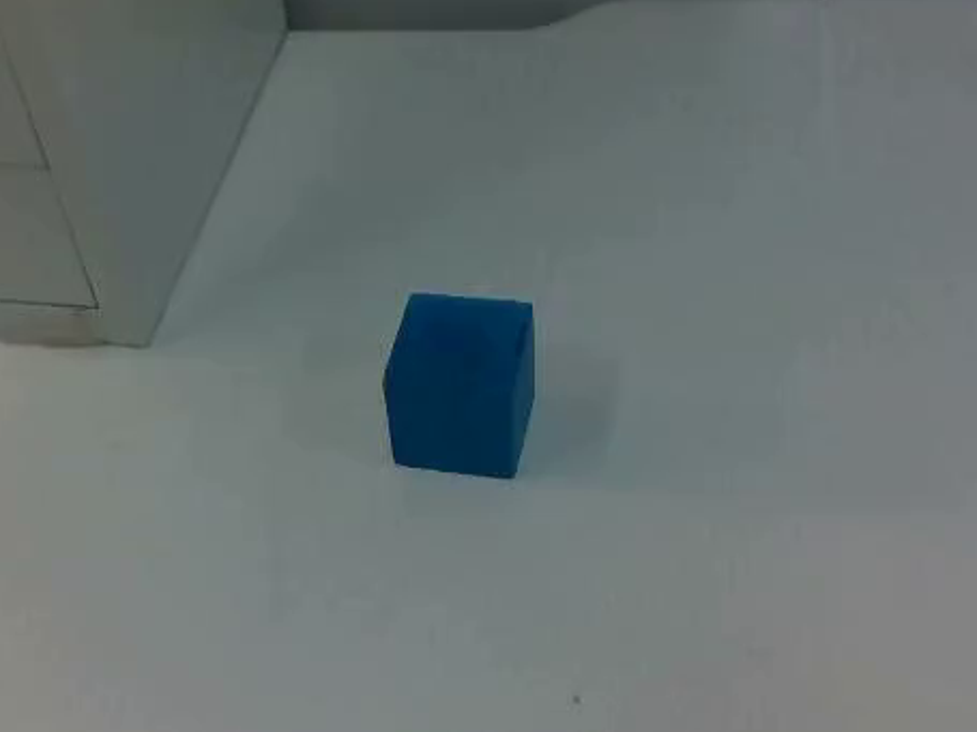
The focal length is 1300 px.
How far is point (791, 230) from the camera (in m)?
0.594
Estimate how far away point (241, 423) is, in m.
0.552
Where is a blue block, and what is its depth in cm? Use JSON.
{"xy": [458, 374], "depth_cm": 48.2}
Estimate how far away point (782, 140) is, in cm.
63.6
